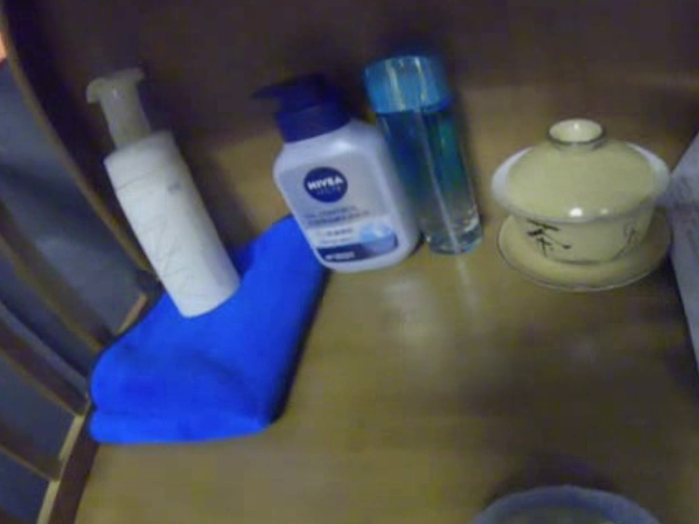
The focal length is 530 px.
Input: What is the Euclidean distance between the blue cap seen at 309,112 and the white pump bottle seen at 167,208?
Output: Around 10.6 cm
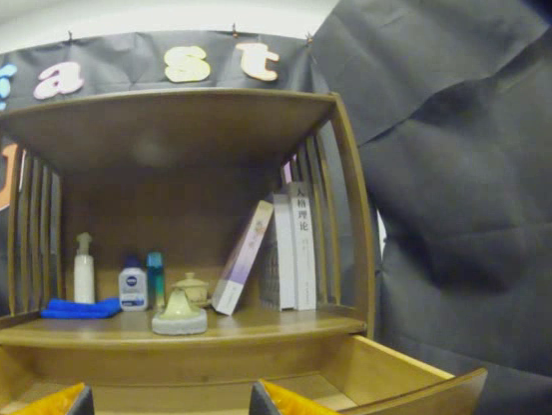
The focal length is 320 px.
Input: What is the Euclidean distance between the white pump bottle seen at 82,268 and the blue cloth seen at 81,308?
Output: Around 13.5 cm
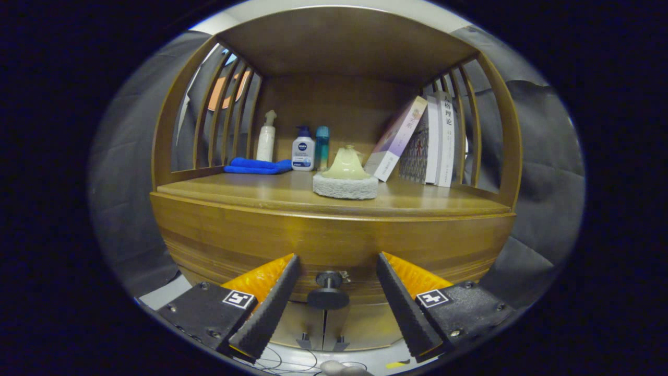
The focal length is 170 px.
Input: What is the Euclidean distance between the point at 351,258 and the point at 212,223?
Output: Around 15.3 cm
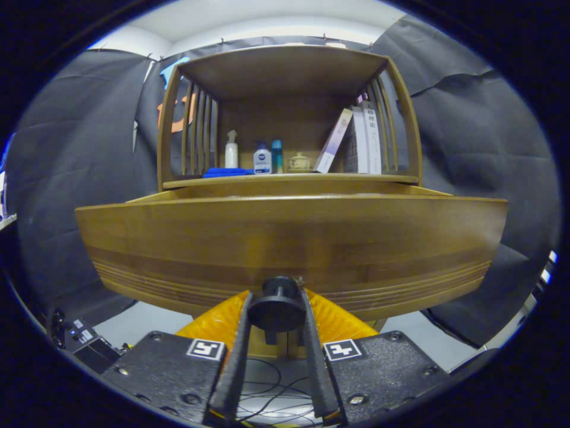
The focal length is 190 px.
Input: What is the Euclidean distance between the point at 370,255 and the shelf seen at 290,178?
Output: Around 22.6 cm
